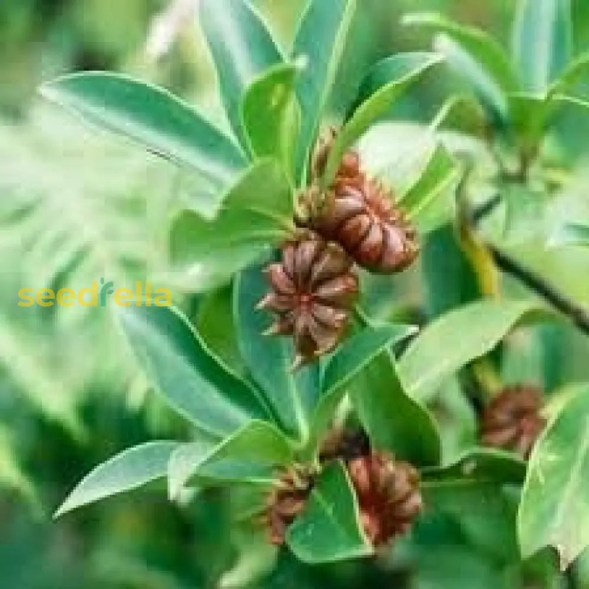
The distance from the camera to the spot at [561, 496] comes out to 572 millimeters.
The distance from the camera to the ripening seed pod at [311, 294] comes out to 546 millimeters.
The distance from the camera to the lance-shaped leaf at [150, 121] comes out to 554 millimeters.
